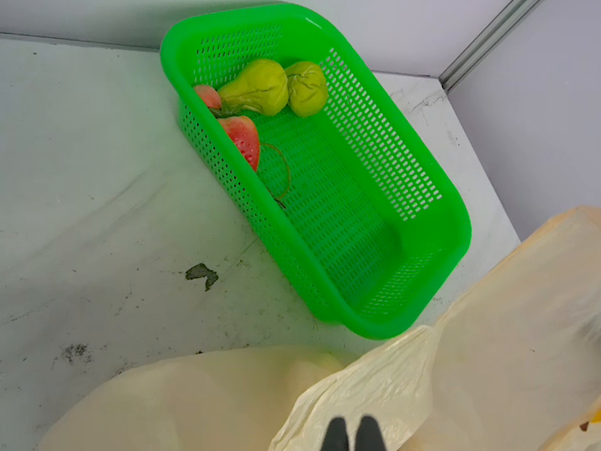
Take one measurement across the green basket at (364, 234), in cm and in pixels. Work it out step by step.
Physical size ~ 37.6 cm
Opposite edges: (213, 13), (424, 307)
Size in pixels = sqrt((424 - 213)**2 + (307 - 13)**2) = 362 px
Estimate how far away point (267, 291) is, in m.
0.461
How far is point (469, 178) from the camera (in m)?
0.783
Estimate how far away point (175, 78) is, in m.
0.401
